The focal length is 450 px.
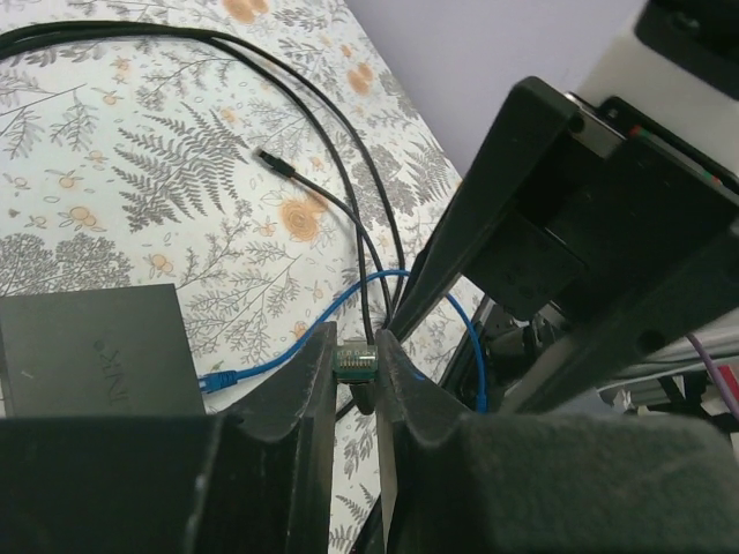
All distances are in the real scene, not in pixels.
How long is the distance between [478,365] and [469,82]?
0.44 meters

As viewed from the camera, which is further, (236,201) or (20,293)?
(236,201)

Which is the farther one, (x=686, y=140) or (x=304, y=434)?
(x=686, y=140)

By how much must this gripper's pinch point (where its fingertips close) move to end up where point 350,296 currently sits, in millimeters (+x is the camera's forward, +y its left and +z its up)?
(307, 9, 3)

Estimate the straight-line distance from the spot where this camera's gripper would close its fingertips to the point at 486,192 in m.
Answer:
0.07

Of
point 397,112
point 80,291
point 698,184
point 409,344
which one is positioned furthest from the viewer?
point 397,112

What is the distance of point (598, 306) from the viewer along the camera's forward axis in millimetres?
181

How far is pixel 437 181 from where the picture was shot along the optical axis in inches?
26.69

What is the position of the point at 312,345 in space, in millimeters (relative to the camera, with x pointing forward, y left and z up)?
(121, 13, -17)

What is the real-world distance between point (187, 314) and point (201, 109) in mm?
201

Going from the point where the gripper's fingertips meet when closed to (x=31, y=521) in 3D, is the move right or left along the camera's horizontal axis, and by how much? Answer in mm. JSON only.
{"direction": "left", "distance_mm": 20}

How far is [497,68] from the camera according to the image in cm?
67.7

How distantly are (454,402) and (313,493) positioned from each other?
0.03m

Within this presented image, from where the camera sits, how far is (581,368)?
155mm

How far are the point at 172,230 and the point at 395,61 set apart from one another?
0.54m

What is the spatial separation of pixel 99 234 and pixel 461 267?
0.26 metres

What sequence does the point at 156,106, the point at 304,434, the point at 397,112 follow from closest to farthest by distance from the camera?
the point at 304,434
the point at 156,106
the point at 397,112

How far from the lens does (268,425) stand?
7.0 centimetres

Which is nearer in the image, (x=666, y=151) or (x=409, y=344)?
(x=666, y=151)

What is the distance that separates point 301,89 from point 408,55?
274 millimetres

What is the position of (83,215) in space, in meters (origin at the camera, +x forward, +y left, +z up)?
(0.310, 0.192, 0.046)

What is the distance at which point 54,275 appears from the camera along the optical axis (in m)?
0.28

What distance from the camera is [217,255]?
0.37 meters

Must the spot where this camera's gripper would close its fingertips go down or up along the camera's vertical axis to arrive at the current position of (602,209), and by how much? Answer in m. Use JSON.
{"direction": "up", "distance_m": 0.043}

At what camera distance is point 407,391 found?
0.09 meters

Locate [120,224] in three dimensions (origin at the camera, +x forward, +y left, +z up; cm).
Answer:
(32.6, 17.4, 4.1)

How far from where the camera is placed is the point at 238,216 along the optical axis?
40.2 cm
